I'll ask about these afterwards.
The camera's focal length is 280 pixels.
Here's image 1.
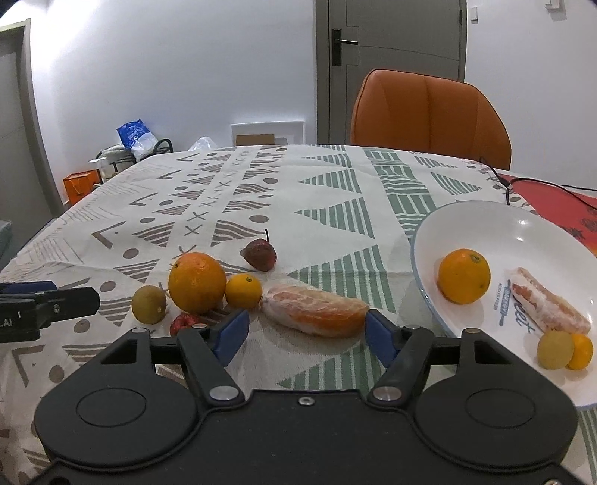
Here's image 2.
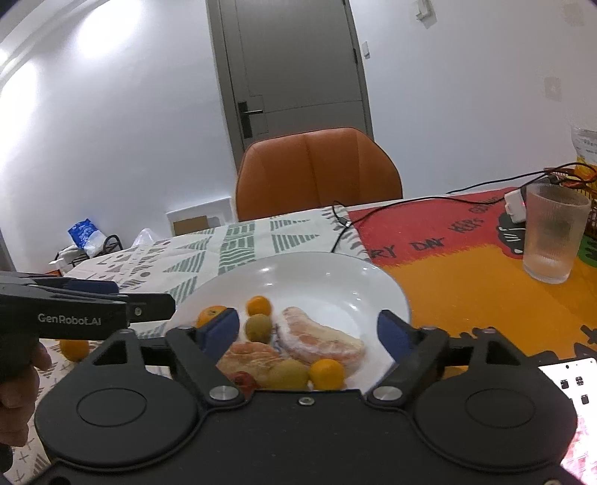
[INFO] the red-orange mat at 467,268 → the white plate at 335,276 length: 16 cm
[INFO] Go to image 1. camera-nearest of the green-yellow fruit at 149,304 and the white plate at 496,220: the green-yellow fruit
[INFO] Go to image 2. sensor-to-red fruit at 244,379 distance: 17 cm
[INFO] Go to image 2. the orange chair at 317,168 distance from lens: 81 cm
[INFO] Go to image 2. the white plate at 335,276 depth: 28 cm
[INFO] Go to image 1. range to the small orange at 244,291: 17 cm
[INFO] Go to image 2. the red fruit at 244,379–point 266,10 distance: 192 cm
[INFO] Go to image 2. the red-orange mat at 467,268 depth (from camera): 30 cm
